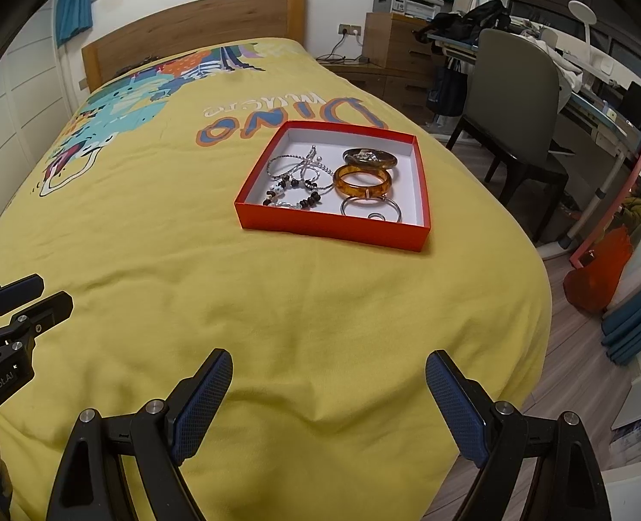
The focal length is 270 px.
Q: the spot at pixel 246,237 further from lens than the spot at pixel 473,394
A: yes
Q: Estimate how far from the lens the spot at pixel 225,277 is.
A: 0.239 meters
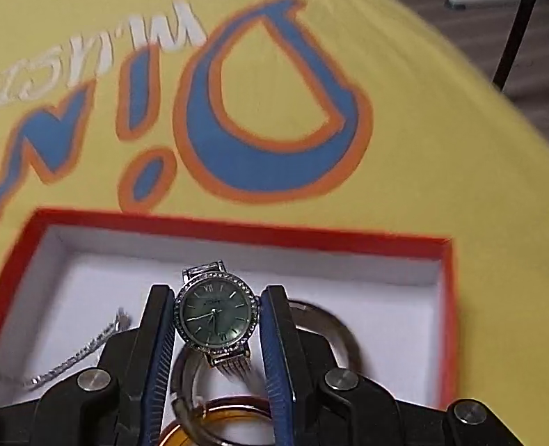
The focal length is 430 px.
Q: the spot at pixel 11,372 further from lens than the spot at pixel 156,202
A: no
Q: Estimate how far from the lens the spot at pixel 547,129 is.
A: 0.901 meters
